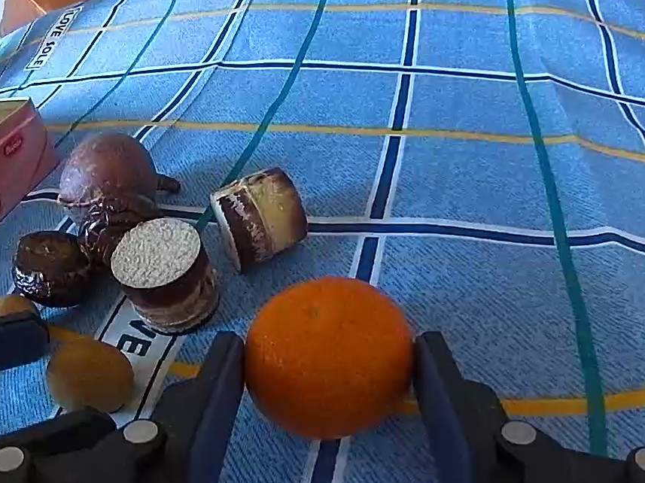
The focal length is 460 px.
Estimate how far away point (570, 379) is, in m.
0.122
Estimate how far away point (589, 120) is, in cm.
24.1
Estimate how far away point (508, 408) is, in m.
0.120
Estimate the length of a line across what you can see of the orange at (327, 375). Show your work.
Physical span ≈ 4.2 cm
Endpoints: (326, 439), (331, 276)
Apparent span = √((331 - 326)² + (439 - 276)²) = 163 px
